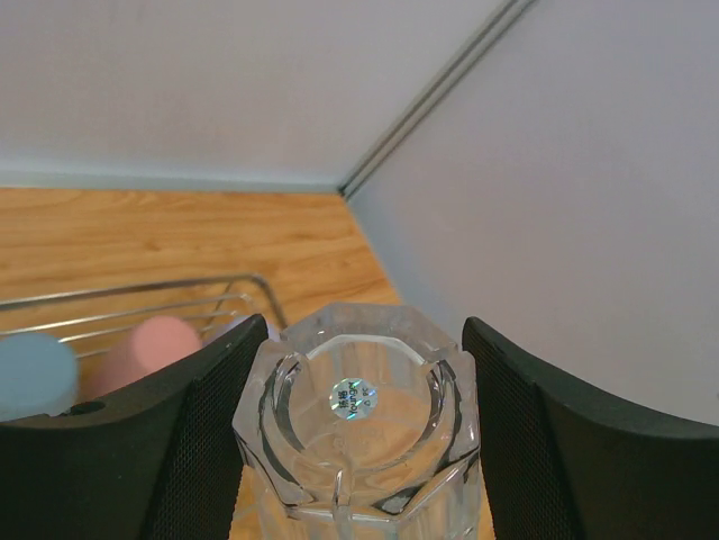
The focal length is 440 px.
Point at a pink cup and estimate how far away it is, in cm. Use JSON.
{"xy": [163, 340], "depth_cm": 34.2}
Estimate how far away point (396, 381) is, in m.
0.119
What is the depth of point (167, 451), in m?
0.080
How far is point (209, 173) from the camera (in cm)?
65.8
